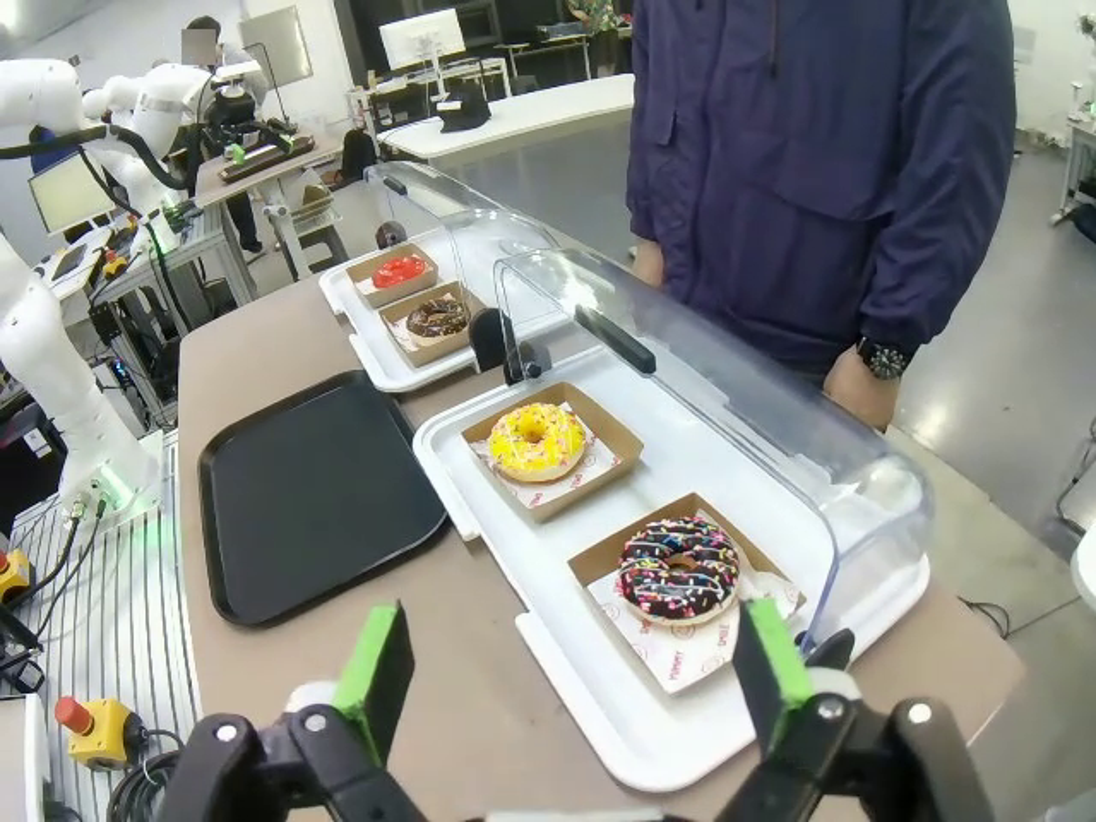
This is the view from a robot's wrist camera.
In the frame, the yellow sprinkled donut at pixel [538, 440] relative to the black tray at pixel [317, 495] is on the right.
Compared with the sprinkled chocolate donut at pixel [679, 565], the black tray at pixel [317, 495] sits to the left in the photo.
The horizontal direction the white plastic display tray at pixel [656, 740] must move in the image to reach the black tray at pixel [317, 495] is left.
